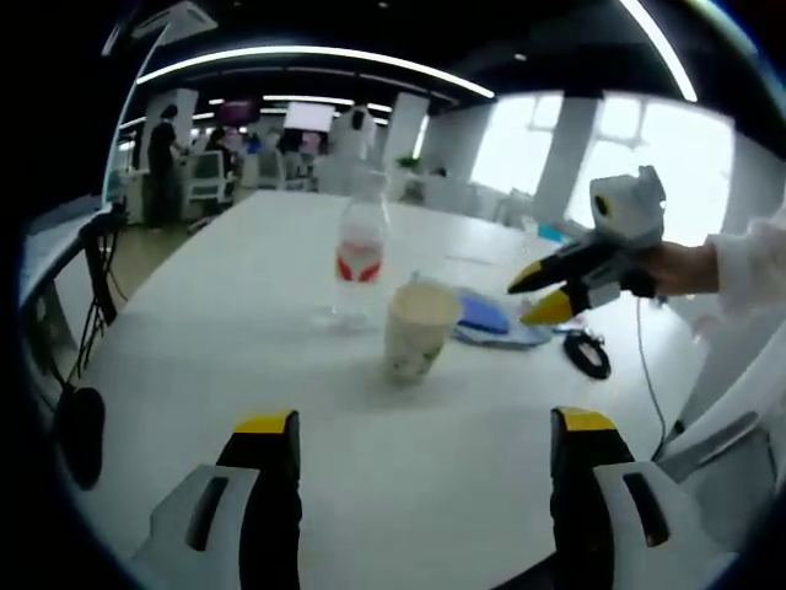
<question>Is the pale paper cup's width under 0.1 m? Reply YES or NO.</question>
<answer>YES</answer>
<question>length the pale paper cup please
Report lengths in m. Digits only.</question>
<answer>0.100</answer>
